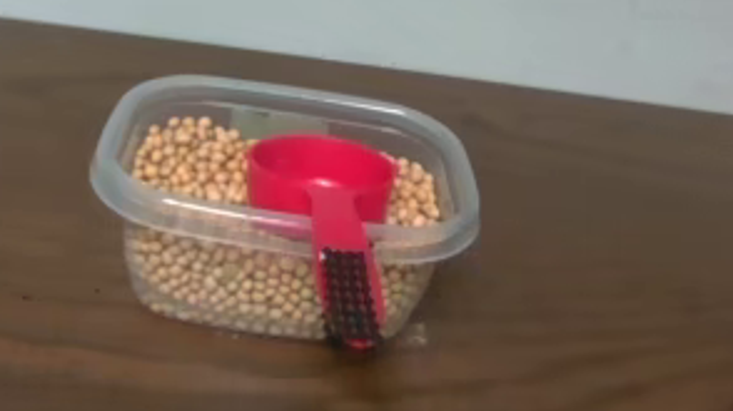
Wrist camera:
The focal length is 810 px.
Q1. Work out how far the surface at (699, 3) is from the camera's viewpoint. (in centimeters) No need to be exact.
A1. About 64 centimeters

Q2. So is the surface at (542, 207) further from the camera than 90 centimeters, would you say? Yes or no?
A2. No

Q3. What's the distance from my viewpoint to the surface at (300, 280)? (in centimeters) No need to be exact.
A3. About 32 centimeters

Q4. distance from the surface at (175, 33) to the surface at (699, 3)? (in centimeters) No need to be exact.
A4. About 40 centimeters

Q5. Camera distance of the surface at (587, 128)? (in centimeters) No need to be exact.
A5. About 60 centimeters

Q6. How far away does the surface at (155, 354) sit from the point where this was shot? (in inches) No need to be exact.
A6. About 13 inches

